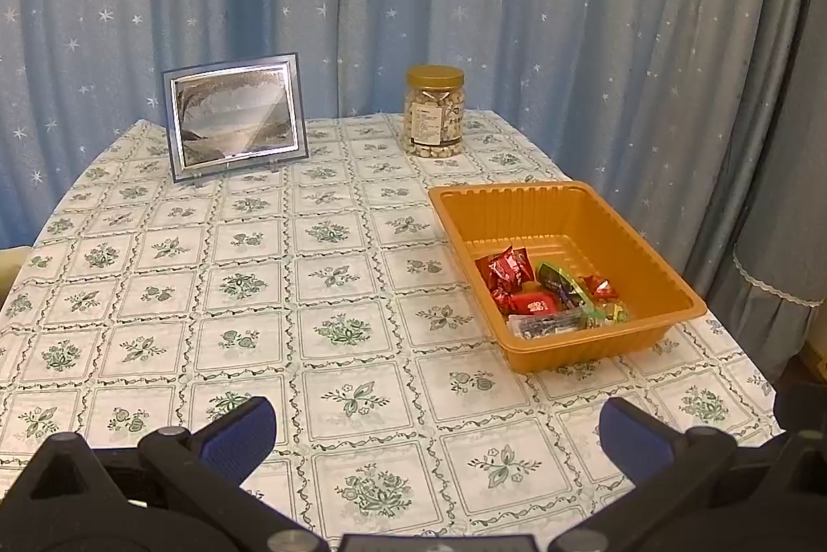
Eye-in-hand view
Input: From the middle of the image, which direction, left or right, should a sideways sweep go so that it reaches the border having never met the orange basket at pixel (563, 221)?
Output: Left
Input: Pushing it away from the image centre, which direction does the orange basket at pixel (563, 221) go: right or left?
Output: Right
